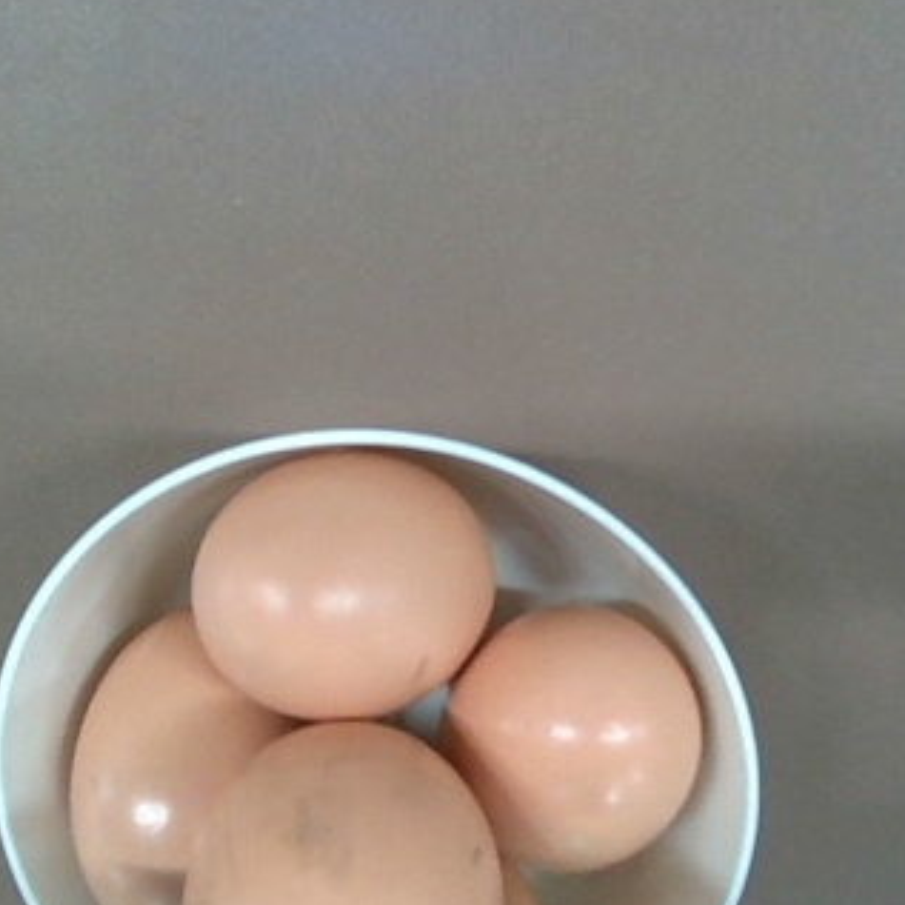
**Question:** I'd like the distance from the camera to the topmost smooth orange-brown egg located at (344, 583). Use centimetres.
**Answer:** 15.0 cm

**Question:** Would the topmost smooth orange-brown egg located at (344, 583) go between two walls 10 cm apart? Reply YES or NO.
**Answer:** YES

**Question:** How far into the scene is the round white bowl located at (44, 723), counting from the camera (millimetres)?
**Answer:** 170 mm

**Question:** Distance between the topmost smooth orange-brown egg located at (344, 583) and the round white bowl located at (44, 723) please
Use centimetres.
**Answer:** 5.7 cm

